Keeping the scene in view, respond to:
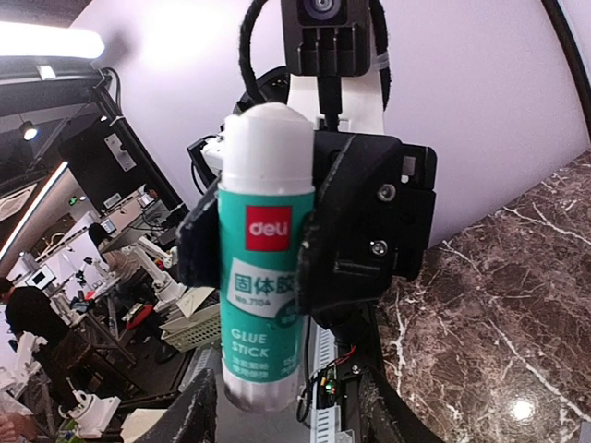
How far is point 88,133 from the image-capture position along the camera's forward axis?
0.714m

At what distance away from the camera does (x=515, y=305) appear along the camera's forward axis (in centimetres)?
37.9

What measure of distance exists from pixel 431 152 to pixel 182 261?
0.115 meters

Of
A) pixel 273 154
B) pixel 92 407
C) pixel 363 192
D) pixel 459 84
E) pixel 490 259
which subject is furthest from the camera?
pixel 92 407

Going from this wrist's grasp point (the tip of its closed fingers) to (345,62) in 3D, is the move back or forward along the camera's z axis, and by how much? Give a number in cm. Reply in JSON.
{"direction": "forward", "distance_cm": 2.2}

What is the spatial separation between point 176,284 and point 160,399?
26.43 inches

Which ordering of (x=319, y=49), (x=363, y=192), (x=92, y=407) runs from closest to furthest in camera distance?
(x=363, y=192) < (x=319, y=49) < (x=92, y=407)

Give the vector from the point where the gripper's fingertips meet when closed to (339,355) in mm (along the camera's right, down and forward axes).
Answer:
(92, 184, 427)

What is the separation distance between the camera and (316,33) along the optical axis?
113 mm

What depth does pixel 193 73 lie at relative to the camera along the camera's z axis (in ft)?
1.959

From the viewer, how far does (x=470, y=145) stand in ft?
1.939

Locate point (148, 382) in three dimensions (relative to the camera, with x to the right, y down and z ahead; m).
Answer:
(-1.229, 1.419, 2.372)

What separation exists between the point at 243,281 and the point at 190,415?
0.036 metres

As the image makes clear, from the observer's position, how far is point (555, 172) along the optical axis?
0.540m

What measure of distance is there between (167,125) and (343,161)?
648mm

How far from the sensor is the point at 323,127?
15.0cm

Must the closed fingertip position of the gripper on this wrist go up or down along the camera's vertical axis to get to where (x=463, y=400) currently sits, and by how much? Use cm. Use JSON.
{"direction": "down", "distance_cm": 17.6}

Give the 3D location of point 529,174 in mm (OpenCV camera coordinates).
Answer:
(572, -111, 590)

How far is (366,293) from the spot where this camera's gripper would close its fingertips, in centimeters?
4.0

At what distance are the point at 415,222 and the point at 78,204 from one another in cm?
504.8

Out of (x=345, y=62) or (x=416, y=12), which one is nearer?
(x=345, y=62)

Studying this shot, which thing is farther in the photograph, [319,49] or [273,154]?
[319,49]

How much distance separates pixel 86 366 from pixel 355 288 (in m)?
2.944

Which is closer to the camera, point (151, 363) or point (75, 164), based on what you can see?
point (75, 164)

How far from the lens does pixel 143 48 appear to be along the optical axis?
581 mm

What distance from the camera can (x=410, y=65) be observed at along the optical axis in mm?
550

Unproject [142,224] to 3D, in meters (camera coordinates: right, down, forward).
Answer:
(-0.441, 0.008, 0.900)
